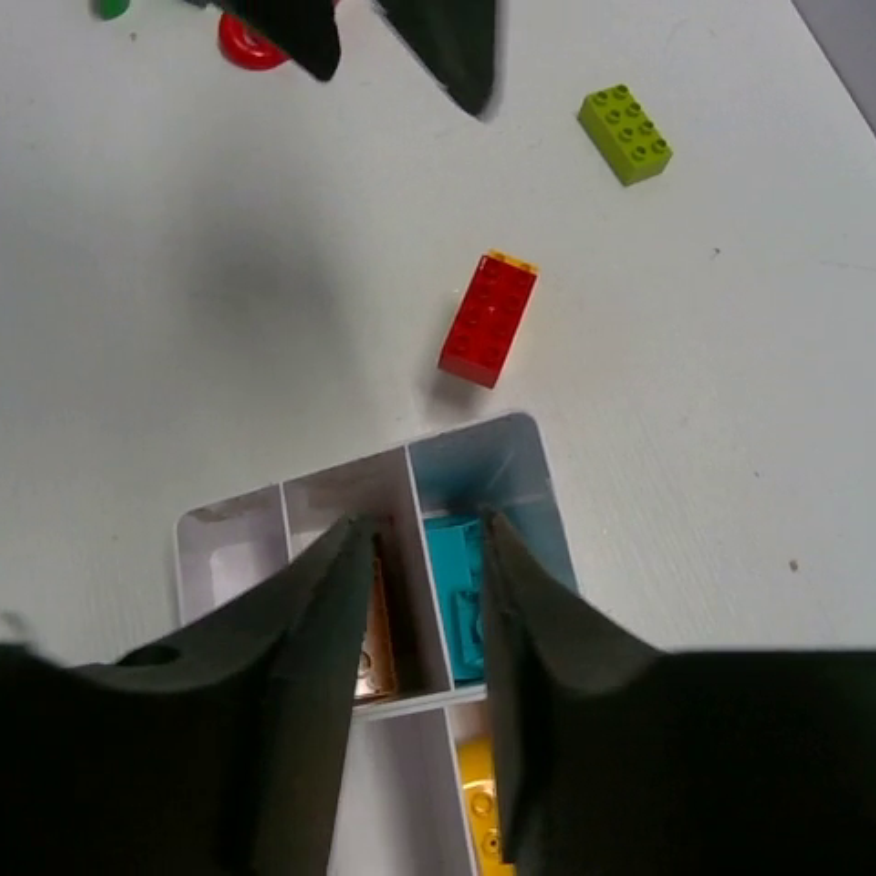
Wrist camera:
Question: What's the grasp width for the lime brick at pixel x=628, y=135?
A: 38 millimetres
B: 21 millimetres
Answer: A: 38 millimetres

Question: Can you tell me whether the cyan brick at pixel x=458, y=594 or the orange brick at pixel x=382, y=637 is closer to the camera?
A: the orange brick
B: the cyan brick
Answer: B: the cyan brick

